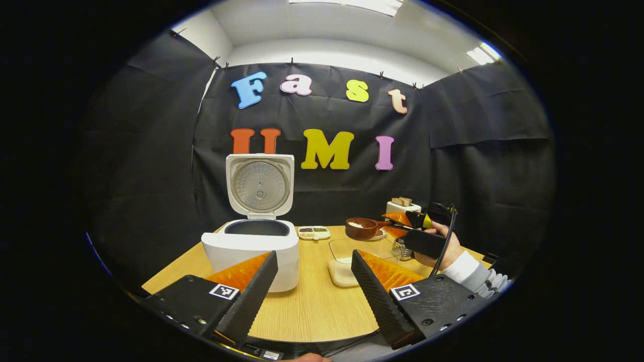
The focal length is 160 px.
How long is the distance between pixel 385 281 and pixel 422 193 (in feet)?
4.092

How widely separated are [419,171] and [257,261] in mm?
1268

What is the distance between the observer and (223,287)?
6.2cm

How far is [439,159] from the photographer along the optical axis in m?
0.928

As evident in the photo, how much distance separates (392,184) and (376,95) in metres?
0.758

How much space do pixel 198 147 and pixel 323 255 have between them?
977 millimetres

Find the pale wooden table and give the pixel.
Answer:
(312, 306)

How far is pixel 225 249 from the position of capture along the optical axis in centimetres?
23.0

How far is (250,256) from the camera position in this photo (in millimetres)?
241

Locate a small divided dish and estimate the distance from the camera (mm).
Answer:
[314,232], 730 mm

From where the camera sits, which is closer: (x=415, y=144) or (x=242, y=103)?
(x=242, y=103)

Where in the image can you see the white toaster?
[402,206]

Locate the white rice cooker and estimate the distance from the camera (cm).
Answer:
(250, 246), 24.9 cm

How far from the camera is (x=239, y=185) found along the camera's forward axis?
46.9cm

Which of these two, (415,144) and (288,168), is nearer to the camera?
(288,168)

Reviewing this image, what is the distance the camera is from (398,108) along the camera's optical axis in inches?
38.61

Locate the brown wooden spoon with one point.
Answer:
(362,228)

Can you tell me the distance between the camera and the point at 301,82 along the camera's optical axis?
2.874 ft

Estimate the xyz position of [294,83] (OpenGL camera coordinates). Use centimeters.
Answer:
(-18.0, 76.8, -87.0)

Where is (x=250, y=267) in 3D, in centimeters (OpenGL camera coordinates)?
(-5.7, -7.6, -10.4)

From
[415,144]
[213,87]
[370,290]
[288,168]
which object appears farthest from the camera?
[415,144]

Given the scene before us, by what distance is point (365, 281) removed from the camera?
101mm
